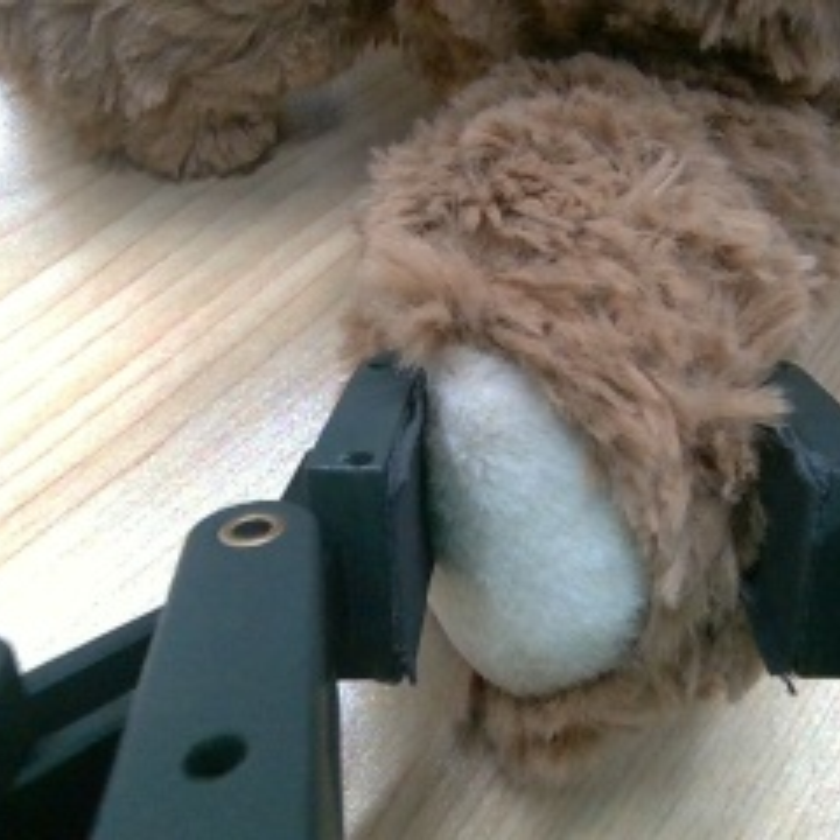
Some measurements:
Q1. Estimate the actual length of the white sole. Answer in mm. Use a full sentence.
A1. The object referred to as the white sole is roughly 36 mm long.

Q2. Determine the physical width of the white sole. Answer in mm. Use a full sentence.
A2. The true width of the white sole is 21 mm.

